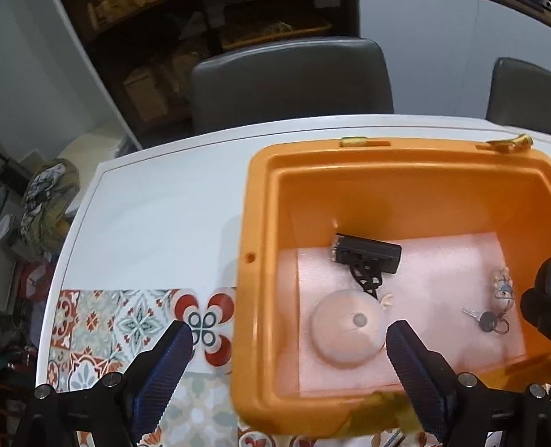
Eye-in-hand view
In camera coordinates, the surface at (x=506, y=329) has a depth of 20.2 centimetres.
Of the surface at (x=153, y=149) and the surface at (x=481, y=384), the one sitting further away is the surface at (x=153, y=149).
Taking depth into account, the surface at (x=90, y=354) and the surface at (x=360, y=189) are 39.5 centimetres apart.
Out of the surface at (x=360, y=189) and the surface at (x=90, y=354), closest to the camera is the surface at (x=360, y=189).
Measured from the camera, the surface at (x=346, y=225) is 26.6 centimetres away.
The camera is separated from the surface at (x=353, y=374) by 22.3 centimetres.
